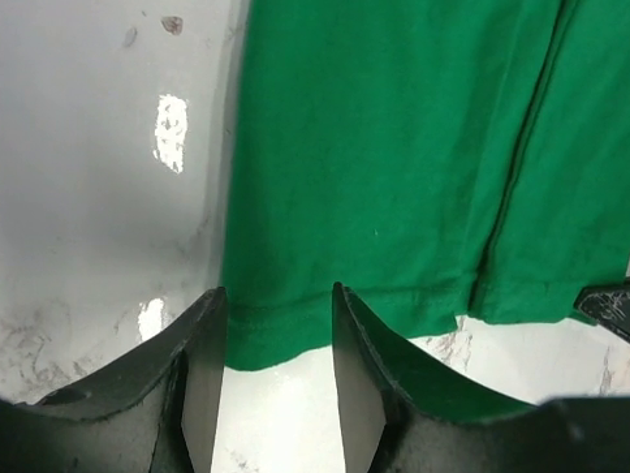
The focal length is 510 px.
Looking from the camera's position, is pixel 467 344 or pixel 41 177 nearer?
pixel 41 177

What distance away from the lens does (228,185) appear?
15.1 cm

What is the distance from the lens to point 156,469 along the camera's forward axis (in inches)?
2.63

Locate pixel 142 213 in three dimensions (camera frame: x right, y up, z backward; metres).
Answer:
(-0.048, 0.007, -0.139)

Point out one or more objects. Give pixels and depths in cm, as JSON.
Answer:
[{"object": "hem", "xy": [288, 336], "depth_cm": 17.0}]

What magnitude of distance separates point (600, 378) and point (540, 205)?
0.577 ft

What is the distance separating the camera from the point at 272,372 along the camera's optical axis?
185 mm

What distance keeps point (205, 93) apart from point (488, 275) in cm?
14.7

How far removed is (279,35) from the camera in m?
0.14

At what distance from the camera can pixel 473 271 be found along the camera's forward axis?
22.5 centimetres

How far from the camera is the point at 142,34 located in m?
0.12

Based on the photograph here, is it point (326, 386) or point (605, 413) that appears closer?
point (605, 413)

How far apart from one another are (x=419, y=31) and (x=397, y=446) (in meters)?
0.14

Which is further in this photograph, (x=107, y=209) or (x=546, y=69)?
(x=546, y=69)

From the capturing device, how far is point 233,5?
135 mm

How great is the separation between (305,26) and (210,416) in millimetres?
105

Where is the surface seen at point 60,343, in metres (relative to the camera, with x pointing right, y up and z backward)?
(-0.072, -0.030, -0.139)

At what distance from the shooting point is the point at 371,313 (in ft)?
0.39
